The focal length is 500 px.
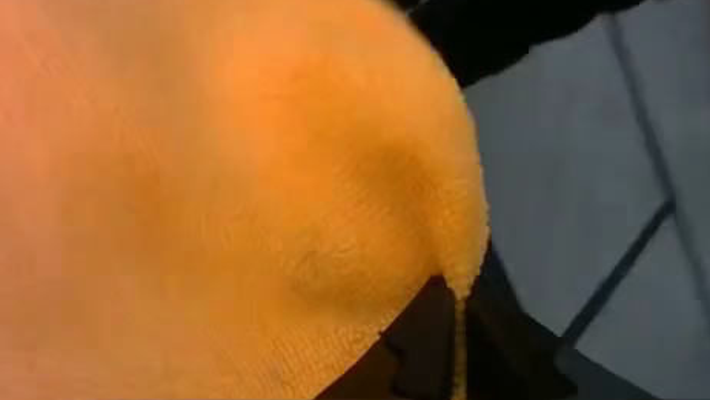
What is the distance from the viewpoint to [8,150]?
0.106 m

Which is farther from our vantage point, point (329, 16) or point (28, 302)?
point (329, 16)

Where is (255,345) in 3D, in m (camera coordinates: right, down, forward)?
(-0.024, 0.035, 0.123)

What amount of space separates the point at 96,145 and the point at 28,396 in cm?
5.2

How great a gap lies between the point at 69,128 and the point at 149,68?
2.2 cm

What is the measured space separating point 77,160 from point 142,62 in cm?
2.6

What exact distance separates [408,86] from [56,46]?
0.244 ft

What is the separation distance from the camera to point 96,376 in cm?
11.1

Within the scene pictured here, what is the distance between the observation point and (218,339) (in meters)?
0.122

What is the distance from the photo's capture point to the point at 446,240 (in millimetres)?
105

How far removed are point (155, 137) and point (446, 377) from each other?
0.088 meters

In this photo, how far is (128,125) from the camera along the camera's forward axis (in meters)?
0.117

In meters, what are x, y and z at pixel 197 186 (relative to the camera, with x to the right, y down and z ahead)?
(-0.037, -0.003, 0.122)

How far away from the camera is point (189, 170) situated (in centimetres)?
12.2

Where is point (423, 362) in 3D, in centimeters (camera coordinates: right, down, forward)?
(0.9, 2.2, 6.6)

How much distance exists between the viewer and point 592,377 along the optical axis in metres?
0.060

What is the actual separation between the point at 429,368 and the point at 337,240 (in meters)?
0.057

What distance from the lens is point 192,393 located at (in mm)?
119

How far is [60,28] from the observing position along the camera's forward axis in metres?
0.112
